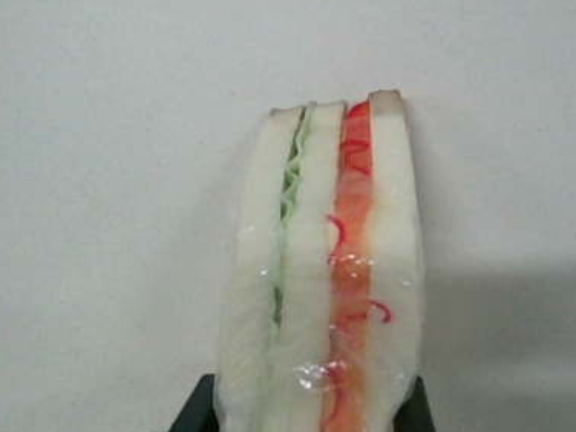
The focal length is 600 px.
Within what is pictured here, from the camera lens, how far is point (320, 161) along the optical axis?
16.7 cm

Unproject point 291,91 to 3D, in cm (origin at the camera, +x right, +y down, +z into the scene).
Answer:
(0.2, -4.3, 20.8)

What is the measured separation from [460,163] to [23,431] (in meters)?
0.186

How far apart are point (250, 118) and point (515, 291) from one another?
111 millimetres

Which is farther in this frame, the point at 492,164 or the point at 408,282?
the point at 492,164

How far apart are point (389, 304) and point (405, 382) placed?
18 millimetres

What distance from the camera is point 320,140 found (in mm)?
175

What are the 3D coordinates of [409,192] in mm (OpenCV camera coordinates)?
(32, -6, 155)

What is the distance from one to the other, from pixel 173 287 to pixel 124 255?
21mm

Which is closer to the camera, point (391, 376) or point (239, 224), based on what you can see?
point (391, 376)

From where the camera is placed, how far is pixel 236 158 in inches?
8.35

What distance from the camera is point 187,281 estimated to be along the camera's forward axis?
217mm

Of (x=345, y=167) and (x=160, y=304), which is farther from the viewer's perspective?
(x=160, y=304)

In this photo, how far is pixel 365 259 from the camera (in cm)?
14.2

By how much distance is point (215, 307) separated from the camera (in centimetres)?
21.7

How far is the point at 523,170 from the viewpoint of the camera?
19.7cm

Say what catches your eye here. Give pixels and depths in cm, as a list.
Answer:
- sandwich (322, 343): 13.5 cm

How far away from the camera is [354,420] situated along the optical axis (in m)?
0.128
